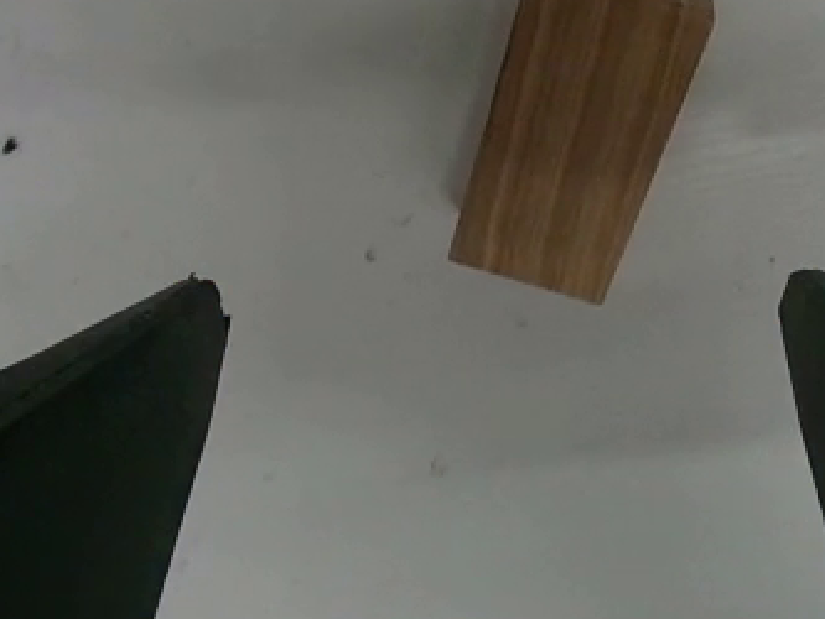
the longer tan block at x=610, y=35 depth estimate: 152 mm
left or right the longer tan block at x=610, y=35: Right
